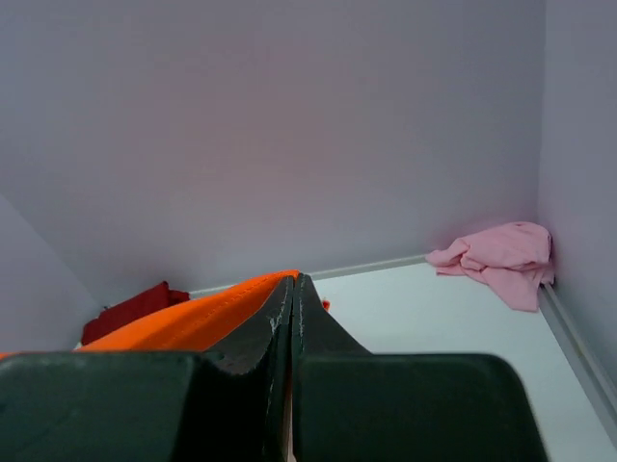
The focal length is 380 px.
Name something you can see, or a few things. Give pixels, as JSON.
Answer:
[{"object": "orange cloth", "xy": [193, 318]}]

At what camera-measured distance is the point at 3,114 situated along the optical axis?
77.5 cm

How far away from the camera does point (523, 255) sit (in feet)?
2.438

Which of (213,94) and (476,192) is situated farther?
(476,192)

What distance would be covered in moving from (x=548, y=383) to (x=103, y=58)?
36.72 inches

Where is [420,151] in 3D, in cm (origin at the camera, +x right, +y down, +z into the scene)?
(21.6, -16.2, 74.5)

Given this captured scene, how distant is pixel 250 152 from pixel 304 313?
71.4cm

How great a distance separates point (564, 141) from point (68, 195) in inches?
40.15

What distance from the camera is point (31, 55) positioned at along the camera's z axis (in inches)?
27.46

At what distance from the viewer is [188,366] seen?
0.033 m

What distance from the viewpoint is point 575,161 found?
588 mm

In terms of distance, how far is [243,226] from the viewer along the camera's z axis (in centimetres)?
89.6

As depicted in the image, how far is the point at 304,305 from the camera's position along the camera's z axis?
0.108m

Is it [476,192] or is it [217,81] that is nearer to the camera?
[217,81]

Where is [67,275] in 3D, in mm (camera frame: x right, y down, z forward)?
(-669, 115, 1038)

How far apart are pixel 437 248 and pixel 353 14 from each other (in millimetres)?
525

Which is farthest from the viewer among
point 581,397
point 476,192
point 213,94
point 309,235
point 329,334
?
point 309,235

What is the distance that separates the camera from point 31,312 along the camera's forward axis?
0.923 m
